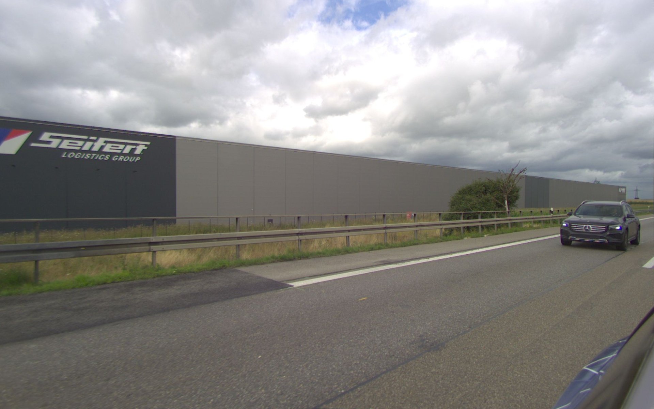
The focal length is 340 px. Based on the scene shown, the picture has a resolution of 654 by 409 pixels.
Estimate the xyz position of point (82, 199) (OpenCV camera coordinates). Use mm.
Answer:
(-35228, -182, 49721)

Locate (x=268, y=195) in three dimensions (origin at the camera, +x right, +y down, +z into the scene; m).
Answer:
(-10.94, -1.07, 68.83)

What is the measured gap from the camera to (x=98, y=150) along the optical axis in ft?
167

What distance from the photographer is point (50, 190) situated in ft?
156

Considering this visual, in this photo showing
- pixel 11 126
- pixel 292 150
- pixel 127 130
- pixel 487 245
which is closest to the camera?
pixel 487 245

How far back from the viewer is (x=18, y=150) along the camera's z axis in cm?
4526

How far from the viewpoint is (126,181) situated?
53.2 meters

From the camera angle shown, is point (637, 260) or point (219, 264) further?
point (219, 264)

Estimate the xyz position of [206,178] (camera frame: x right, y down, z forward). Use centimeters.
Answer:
(-2097, -391, 6094)

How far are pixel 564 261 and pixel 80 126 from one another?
59393mm

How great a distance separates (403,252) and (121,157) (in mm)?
54735

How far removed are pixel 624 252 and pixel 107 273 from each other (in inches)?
919

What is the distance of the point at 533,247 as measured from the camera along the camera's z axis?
11550 millimetres

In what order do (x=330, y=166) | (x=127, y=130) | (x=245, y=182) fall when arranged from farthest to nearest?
1. (x=330, y=166)
2. (x=245, y=182)
3. (x=127, y=130)

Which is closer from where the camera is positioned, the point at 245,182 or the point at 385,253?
the point at 385,253

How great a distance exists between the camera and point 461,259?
898cm

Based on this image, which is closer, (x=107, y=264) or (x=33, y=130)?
(x=107, y=264)

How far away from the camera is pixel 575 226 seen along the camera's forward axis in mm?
12025

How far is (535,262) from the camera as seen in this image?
8.57 m

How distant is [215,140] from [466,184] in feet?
153

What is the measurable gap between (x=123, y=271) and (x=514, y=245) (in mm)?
20349

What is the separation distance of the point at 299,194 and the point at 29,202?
44.5 meters

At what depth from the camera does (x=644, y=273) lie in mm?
7450
